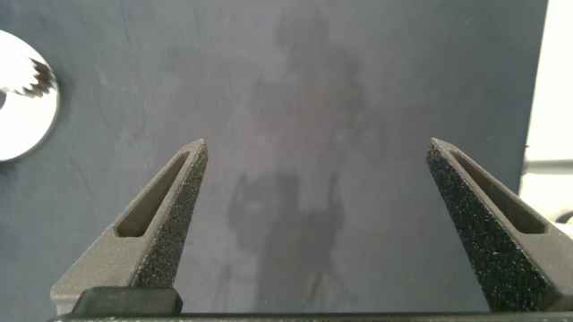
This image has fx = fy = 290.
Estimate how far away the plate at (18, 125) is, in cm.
32.1
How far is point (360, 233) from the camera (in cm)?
34.1
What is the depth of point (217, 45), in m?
0.33
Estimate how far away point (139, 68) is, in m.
0.33
